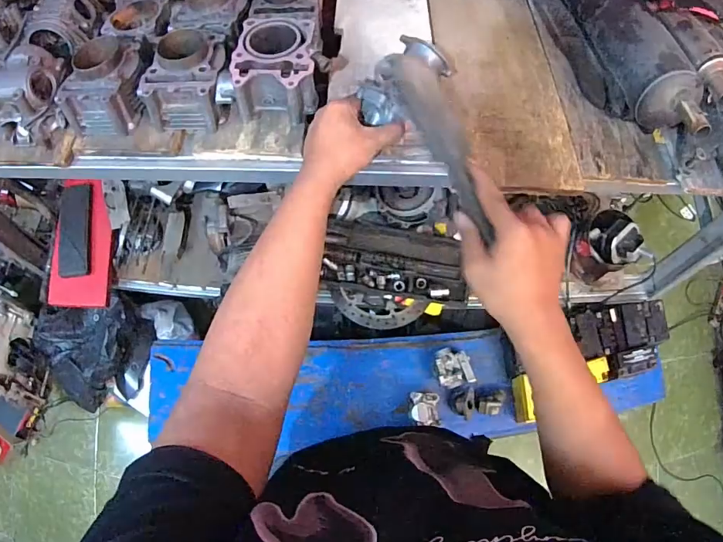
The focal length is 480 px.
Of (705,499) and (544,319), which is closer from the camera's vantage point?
(544,319)

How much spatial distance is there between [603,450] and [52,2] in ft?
2.96

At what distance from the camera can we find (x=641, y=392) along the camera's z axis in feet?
3.29

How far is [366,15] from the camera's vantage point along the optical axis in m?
0.64

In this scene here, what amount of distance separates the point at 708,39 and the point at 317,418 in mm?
1012

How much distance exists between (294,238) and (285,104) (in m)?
0.20

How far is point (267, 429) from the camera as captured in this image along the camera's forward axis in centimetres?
37.8

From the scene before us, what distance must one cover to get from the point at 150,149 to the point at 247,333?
0.30m

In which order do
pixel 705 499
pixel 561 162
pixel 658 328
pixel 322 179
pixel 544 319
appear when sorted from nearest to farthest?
pixel 544 319 → pixel 322 179 → pixel 561 162 → pixel 658 328 → pixel 705 499

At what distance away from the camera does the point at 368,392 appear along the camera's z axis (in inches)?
40.85

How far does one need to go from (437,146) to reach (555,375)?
0.804ft

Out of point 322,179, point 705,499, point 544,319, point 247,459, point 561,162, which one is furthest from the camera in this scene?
point 705,499

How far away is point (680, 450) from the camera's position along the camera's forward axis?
4.369 ft

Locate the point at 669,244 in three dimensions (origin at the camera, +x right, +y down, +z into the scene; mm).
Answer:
(1187, -63, 1565)

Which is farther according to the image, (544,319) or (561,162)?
(561,162)

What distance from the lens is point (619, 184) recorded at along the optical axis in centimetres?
55.1

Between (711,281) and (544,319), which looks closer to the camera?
(544,319)

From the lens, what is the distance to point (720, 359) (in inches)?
54.31

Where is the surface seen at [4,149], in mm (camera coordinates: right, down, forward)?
(-531, -157, 544)

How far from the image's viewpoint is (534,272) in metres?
0.39

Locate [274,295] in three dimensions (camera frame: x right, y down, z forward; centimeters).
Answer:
(-7.6, 2.3, 41.5)

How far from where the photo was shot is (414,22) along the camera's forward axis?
640 millimetres

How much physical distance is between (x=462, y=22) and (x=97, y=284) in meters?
0.96
